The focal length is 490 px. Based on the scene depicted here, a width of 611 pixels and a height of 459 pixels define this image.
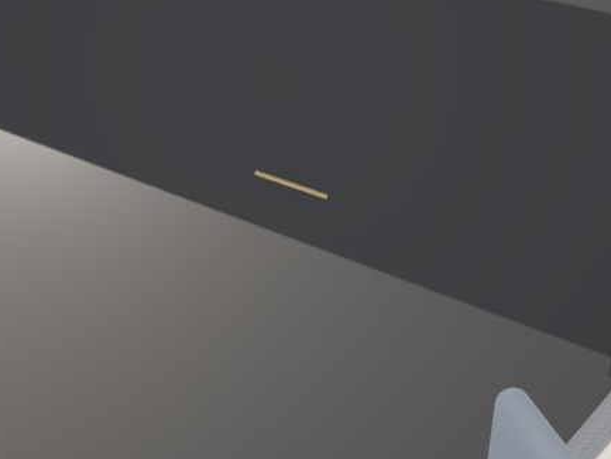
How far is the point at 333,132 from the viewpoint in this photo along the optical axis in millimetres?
313

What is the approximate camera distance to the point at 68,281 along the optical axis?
33.2cm

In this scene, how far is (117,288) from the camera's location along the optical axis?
0.34m

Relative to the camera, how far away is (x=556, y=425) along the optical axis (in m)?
0.39

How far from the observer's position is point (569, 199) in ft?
1.11

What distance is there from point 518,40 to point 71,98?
0.28m

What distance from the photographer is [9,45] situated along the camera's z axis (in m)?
0.28

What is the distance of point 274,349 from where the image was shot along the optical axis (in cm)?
35.8

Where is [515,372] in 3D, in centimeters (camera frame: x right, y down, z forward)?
(15.3, 10.3, 37.5)

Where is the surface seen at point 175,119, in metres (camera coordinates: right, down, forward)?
(-0.084, -0.071, 0.304)

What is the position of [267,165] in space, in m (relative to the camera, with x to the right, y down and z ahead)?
(-0.025, -0.042, 0.317)

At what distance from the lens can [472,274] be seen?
35.0cm

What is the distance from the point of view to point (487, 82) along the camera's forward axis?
31.0 centimetres
